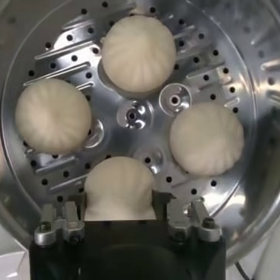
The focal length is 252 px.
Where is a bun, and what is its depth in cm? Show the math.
Location: (119, 188)
Opposite edges: (85, 188), (153, 187)
Apparent size = sqrt((153 - 85)^2 + (188 - 187)^2) = 68 px
Real size ≈ 6.4 cm
Depth = focal length * real size / apparent size = 252 * 6.4 / 68 = 23.7 cm
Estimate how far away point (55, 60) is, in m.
0.273
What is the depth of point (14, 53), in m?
0.256
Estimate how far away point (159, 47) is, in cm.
23.4
